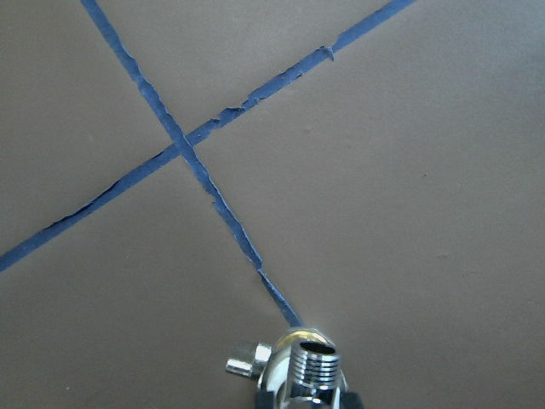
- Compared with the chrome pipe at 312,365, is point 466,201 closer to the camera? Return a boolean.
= false
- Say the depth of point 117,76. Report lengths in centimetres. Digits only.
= 29.8
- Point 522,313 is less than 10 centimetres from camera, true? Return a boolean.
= false
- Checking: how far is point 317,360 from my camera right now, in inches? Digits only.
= 5.9
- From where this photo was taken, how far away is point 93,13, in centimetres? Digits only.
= 30.6
